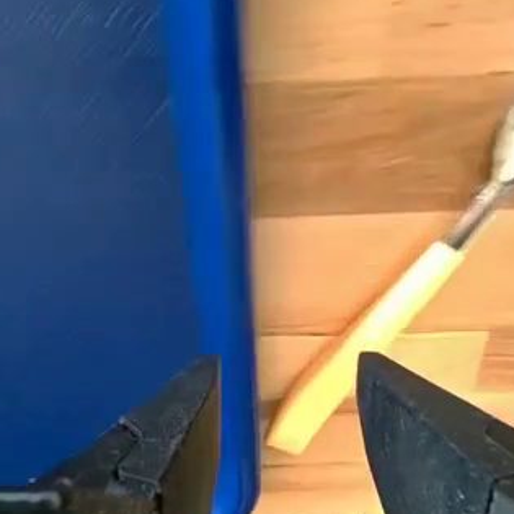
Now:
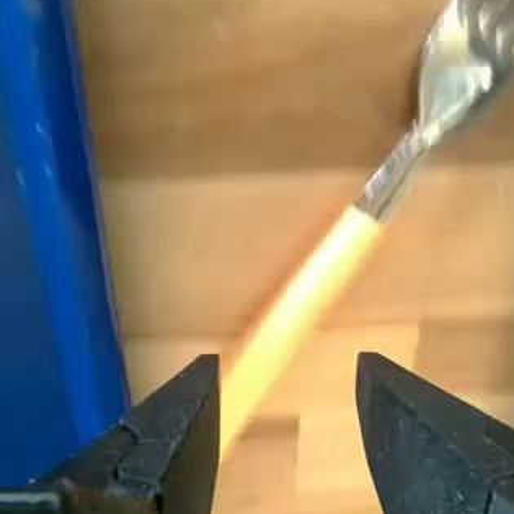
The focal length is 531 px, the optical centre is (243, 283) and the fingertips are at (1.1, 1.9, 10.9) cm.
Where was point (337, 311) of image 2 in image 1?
[417, 320]
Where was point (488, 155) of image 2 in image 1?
out of view
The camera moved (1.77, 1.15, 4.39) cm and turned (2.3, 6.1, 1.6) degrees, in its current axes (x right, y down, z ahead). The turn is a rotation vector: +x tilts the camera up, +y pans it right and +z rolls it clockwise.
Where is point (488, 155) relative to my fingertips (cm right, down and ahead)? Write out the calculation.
In image 1: out of view, so can't triangulate
Depth by eye: about 14.4 cm
Right of the camera = (x - centre x) * depth / focal length = (488 - 243) * 14.4 / 531 = 6.6 cm
Down from the camera = (y - centre y) * depth / focal length = (155 - 283) * 14.4 / 531 = -3.5 cm
Offset = (right, down, depth) - fingertips = (6.6, -3.5, 14.4) - (1.1, 1.9, 10.9) = (5.5, -5.4, 3.5) cm
Is that point where the fingertips would close? no
